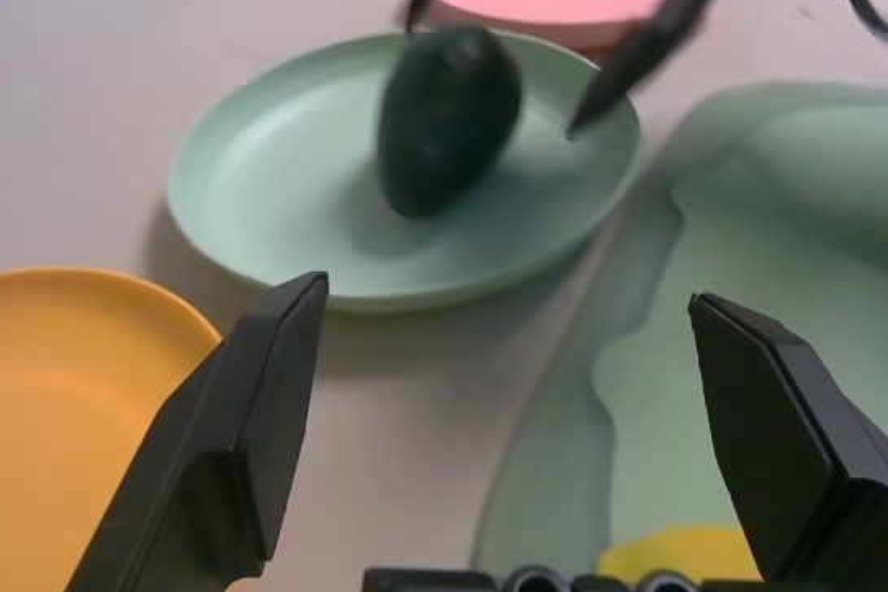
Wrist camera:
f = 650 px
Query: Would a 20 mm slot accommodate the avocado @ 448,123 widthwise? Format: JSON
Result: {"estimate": false}
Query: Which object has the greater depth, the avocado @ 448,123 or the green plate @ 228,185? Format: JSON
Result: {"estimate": "green plate"}
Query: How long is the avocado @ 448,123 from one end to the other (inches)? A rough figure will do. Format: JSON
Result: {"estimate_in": 3}
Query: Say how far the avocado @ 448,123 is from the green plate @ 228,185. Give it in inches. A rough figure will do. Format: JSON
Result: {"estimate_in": 4}
